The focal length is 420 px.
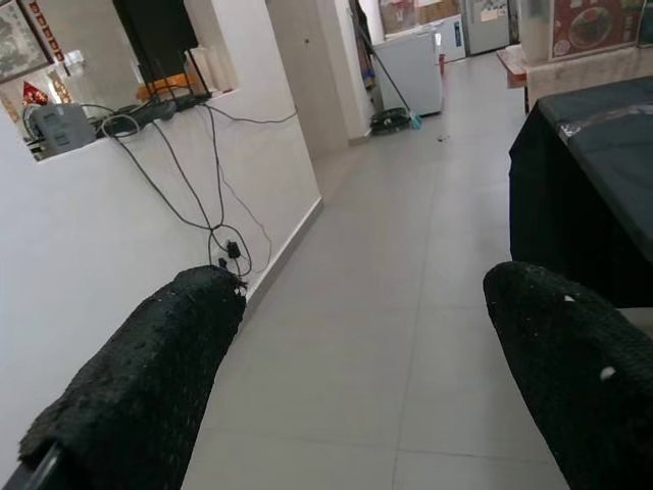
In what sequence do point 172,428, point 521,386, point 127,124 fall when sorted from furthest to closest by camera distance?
point 127,124
point 521,386
point 172,428

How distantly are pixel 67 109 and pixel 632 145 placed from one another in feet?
4.218

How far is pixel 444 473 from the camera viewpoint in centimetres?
91.9

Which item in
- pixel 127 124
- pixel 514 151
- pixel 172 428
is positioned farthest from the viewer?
pixel 127 124

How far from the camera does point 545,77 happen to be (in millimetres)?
1059

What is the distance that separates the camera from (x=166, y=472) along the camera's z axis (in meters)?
0.066

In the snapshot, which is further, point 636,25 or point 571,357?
point 636,25

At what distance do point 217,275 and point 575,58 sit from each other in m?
1.248

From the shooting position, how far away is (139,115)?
121.3 cm

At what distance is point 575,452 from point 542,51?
1.267m

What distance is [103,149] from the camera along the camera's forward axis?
3.611 ft

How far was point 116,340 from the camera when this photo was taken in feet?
0.223

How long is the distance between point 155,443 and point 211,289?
33 mm

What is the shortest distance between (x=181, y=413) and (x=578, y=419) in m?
0.067

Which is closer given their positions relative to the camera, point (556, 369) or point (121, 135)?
point (556, 369)

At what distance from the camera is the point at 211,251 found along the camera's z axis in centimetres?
147.9

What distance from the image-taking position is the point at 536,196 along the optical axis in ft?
3.077

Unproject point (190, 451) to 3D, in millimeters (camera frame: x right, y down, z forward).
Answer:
(-26, 38, 75)

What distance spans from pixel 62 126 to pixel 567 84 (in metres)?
1.338

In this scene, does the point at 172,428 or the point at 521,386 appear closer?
the point at 172,428

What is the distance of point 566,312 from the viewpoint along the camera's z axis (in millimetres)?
75

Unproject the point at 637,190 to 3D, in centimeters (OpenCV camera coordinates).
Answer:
(31.2, -5.6, 41.6)

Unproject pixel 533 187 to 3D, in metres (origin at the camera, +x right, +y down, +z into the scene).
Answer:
(0.459, -0.132, 0.930)
